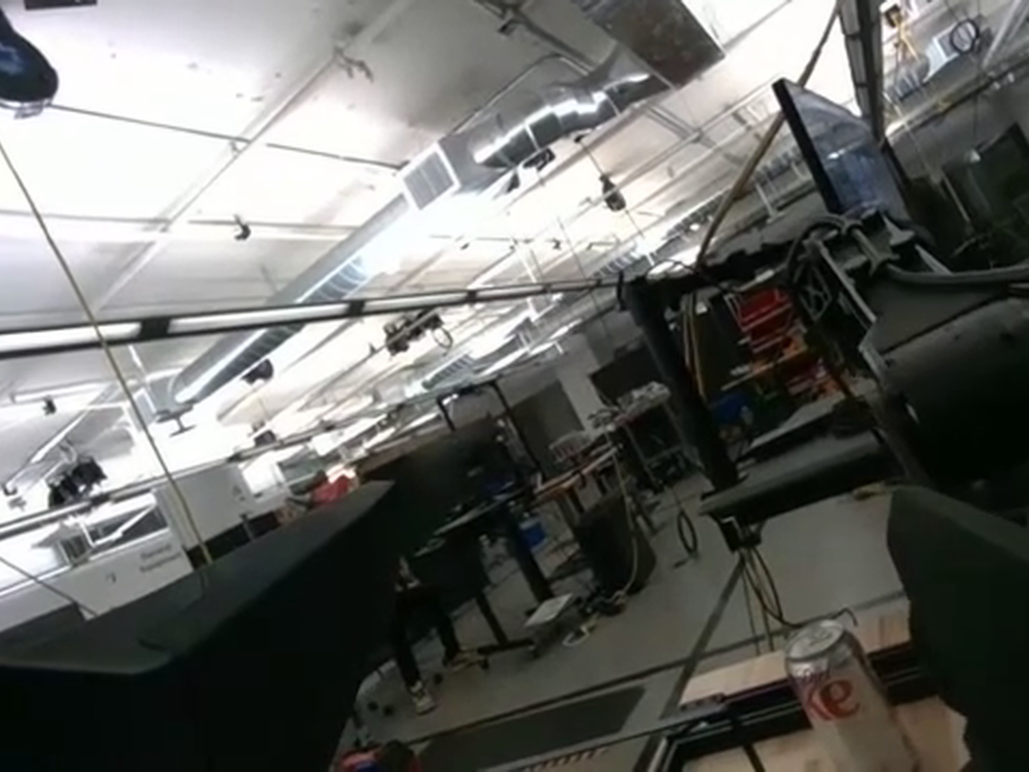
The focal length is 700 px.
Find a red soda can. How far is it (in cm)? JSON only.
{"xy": [839, 687], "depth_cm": 54.4}
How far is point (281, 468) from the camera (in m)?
5.170
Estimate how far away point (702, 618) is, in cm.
348.1
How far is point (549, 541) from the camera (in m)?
4.988
